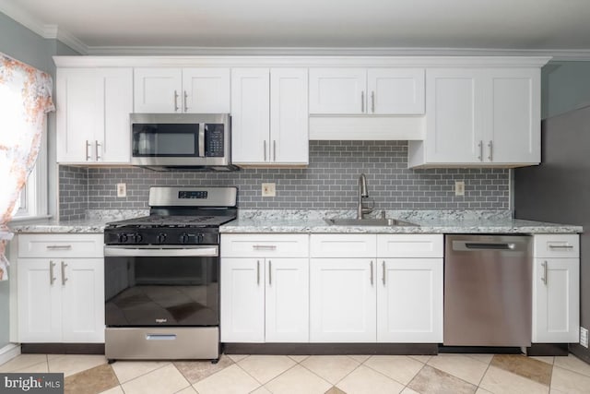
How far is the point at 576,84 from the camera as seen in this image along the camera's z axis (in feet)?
9.01

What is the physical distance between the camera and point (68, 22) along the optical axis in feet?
7.68

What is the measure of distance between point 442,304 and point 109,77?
297 cm

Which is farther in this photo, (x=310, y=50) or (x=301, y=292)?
(x=310, y=50)

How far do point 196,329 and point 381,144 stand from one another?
81.2 inches

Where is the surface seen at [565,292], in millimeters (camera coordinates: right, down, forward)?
(1853, 650, 2123)

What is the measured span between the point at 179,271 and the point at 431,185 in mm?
2176

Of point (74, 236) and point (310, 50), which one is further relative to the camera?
point (310, 50)

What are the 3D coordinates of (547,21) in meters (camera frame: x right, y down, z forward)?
(1.86, -1.29, 2.29)

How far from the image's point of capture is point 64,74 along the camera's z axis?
2398mm

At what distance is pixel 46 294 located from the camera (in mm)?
2150

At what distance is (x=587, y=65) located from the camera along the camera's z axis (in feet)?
9.05

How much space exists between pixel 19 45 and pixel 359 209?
281 centimetres

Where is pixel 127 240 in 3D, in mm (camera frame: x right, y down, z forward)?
(-1121, 290, 2078)

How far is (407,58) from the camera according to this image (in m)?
2.36

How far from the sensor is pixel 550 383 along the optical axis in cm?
188

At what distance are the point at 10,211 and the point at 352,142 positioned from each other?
2.54 meters

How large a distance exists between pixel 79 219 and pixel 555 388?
3612mm

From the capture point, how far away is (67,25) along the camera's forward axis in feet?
7.80

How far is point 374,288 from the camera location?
2139mm
